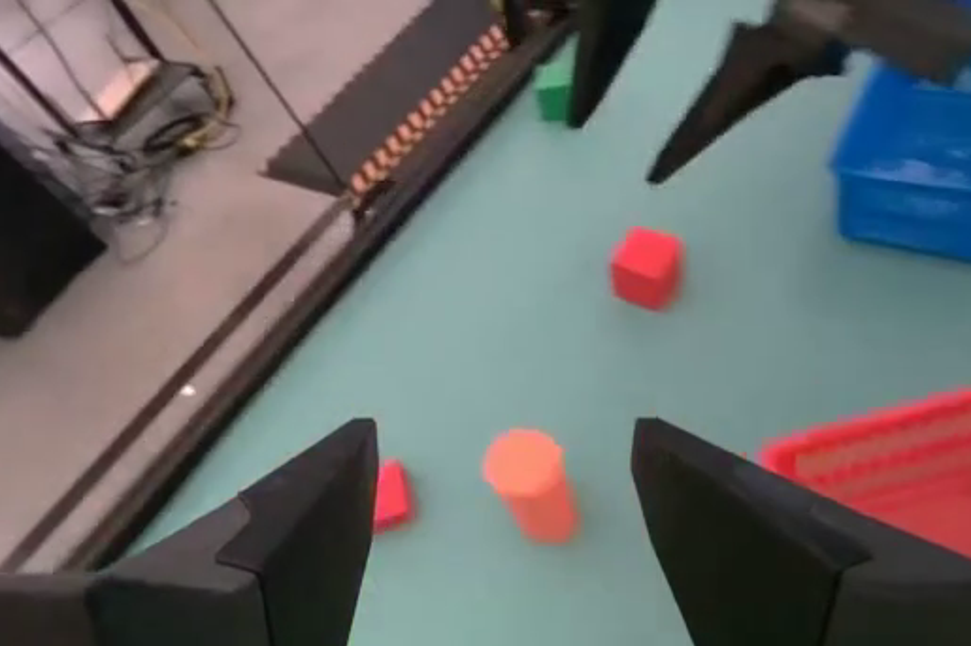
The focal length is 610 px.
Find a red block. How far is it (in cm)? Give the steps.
Position in the image: (391, 494)
Edges: (394, 460), (394, 526)
Apparent size = 526 - 460 = 66 px
Physical size ≈ 3.3 cm
Depth = focal length × physical size / apparent size = 610 × 3.3 / 66 = 30.5 cm
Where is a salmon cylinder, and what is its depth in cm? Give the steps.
Position in the image: (525, 483)
Edges: (496, 495), (568, 478)
Apparent size = √((568 - 496)² + (495 - 478)²) = 74 px
Physical size ≈ 3.1 cm
Depth = focal length × physical size / apparent size = 610 × 3.1 / 74 = 25.6 cm
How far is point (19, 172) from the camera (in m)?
1.934
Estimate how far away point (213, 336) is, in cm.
178.6
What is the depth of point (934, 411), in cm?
21.5
